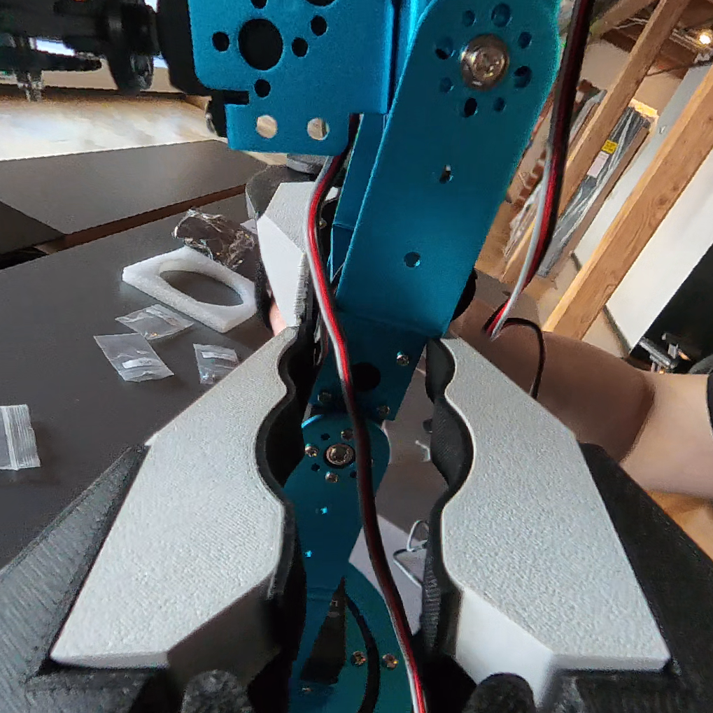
depth at the surface at (222,103) (mm): 111
depth at the surface at (686,344) (mm): 3838
depth at the surface at (582,596) (mm): 67
